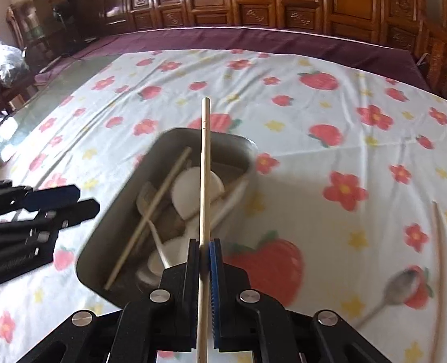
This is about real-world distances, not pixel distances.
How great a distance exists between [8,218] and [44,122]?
29.6 cm

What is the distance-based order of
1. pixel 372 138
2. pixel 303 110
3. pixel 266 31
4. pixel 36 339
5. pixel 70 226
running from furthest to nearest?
1. pixel 266 31
2. pixel 303 110
3. pixel 372 138
4. pixel 36 339
5. pixel 70 226

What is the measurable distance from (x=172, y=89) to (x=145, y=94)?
57mm

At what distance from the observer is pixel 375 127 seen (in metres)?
0.339

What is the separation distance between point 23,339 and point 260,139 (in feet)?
1.376

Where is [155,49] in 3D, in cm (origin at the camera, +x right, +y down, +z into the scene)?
(-28.9, -59.0, 96.1)

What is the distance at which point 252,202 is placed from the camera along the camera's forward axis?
0.281 m

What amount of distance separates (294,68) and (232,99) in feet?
0.574

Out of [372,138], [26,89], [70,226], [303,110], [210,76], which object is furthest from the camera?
[26,89]

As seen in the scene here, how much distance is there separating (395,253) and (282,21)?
3.677ft

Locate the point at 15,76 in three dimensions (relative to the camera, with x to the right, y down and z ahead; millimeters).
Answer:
(-1424, -748, 1163)

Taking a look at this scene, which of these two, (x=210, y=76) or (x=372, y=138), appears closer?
(x=372, y=138)

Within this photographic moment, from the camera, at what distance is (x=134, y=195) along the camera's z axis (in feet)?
0.865

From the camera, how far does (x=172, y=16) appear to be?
116.6 centimetres

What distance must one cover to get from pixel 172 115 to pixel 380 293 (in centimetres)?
39.4

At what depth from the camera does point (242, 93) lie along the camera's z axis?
42.7 cm

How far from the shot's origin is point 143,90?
487 millimetres

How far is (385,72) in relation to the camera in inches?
25.93

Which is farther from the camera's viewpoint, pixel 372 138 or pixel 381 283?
pixel 372 138

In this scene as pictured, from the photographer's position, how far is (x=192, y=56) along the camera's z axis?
22.41 inches

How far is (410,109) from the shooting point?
36.2cm

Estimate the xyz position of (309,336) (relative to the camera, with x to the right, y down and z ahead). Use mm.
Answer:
(29, 50, 66)

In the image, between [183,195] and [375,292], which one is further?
[183,195]
